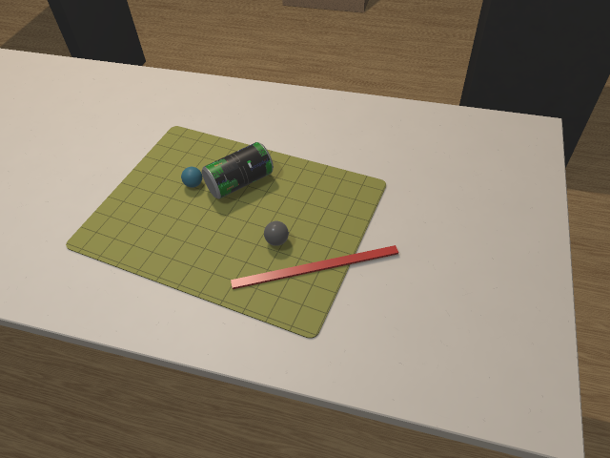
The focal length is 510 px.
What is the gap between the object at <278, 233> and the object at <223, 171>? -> 112 mm
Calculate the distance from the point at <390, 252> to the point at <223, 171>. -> 332 mm
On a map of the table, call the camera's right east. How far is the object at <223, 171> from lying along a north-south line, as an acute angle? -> 59°
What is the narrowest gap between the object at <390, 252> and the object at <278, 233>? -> 45 mm
